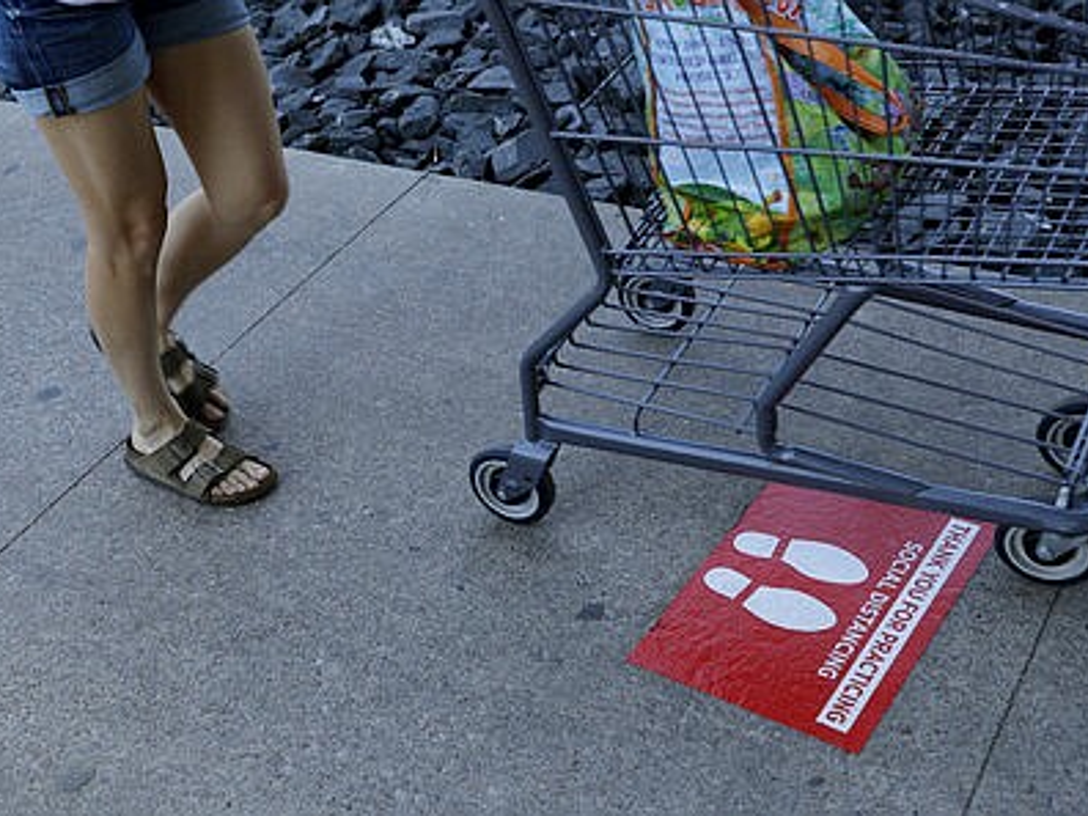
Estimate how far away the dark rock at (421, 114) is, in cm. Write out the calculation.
Edges: (418, 95), (418, 139)
Actual size ≈ 13.6 cm
Apparent size = 139 - 95 = 44 px
Focal length ≈ 1670 px
Distance from the camera = focal length × actual size / apparent size = 1670 × 13.6 / 44 = 516.2 cm
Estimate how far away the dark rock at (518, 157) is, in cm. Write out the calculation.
Edges: (490, 173), (544, 147)
Actual size ≈ 17.1 cm
Apparent size = √((544 - 490)² + (173 - 147)²) = 60 px
Distance from the camera = focal length × actual size / apparent size = 1670 × 17.1 / 60 = 476.0 cm
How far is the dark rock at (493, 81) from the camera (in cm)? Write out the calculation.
Edges: (466, 88), (510, 73)
Actual size ≈ 14.8 cm
Apparent size = √((510 - 466)² + (88 - 73)²) = 46 px
Distance from the camera = focal length × actual size / apparent size = 1670 × 14.8 / 46 = 537.3 cm
